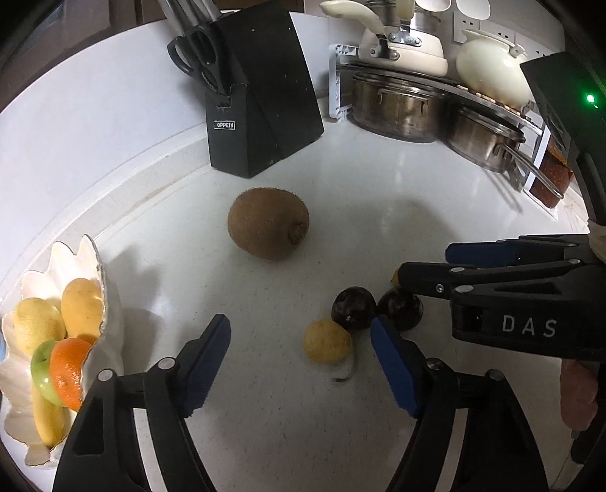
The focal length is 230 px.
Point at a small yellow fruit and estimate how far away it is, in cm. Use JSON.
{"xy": [327, 340], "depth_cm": 12.2}
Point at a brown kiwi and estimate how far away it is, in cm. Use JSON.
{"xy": [269, 223], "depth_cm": 14.9}
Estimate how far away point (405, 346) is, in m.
0.08
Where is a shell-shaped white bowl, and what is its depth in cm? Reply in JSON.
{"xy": [100, 265], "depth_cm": 10.2}
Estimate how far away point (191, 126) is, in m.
0.27
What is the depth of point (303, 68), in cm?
22.9
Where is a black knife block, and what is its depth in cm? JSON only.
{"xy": [261, 95], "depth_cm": 21.0}
